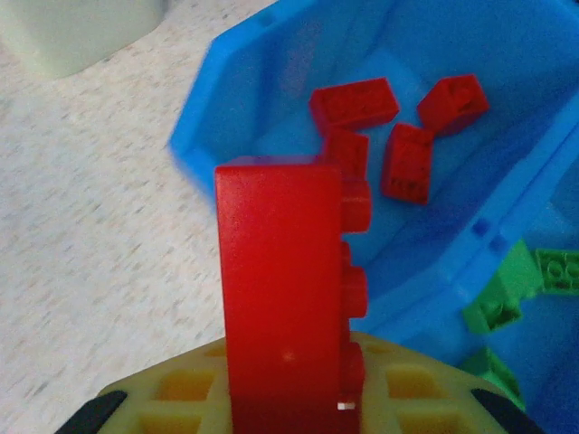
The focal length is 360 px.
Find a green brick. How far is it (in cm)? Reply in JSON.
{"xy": [557, 264], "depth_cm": 26.5}
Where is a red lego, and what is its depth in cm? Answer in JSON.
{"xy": [455, 103], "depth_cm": 27.3}
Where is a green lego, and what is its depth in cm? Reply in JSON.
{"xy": [483, 365], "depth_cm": 23.2}
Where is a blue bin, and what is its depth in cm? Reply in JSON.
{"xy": [429, 258], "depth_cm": 16.4}
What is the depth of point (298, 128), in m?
0.282
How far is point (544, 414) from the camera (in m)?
0.230
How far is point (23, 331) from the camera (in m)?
0.211
